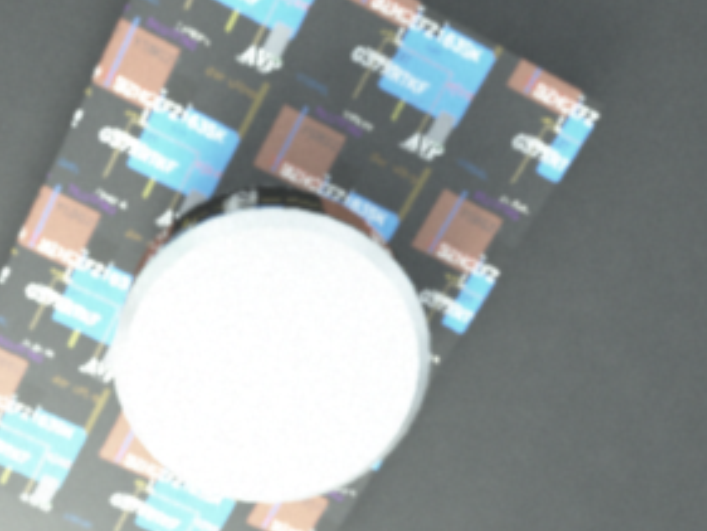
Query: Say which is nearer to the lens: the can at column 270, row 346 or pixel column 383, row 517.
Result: The can at column 270, row 346.
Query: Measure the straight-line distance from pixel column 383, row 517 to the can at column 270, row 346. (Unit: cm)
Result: ~10.3 cm.
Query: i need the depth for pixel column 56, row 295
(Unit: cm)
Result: ~28.7 cm.
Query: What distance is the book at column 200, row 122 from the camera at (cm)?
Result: ~27.7 cm.
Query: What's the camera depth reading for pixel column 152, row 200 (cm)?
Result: ~28.2 cm.
